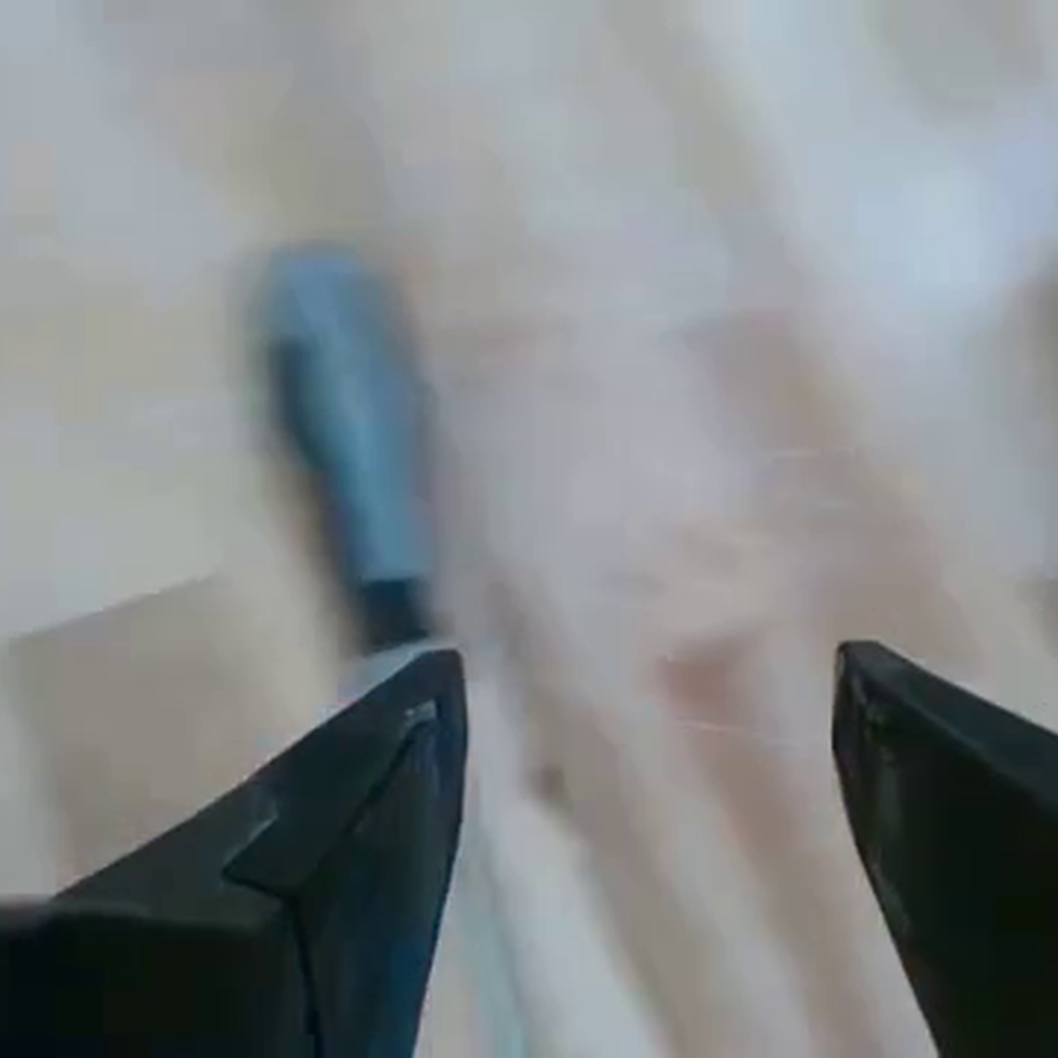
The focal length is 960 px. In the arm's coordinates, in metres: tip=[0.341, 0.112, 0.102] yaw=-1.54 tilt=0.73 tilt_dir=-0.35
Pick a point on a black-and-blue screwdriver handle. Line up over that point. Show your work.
Black-and-blue screwdriver handle: at (333, 357)
Spot straight below the gripper: (450, 753)
Offset right in the picture ~ -0.033 m
Offset up in the picture ~ 0.087 m
Picture right, in the arm's axes = (cos(yaw), sin(yaw)) = (cos(-1.54), sin(-1.54)) = (0.031, -1.000)
Picture up, in the arm's axes = (-sin(yaw), cos(yaw)) = (1.000, 0.031)
Move = offset right * picture right + offset up * picture up = -0.033 * (0.031, -1.000) + 0.087 * (1.000, 0.031) = (0.086, 0.036) m
Target = tip + move = (0.341, 0.112) + (0.086, 0.036) = (0.427, 0.148) m
Length of the move = sqrt(0.086**2 + 0.036**2) = 0.093 m
Lined up to begin with (within 0.02 m)? 0.093 >= 0.02, so no
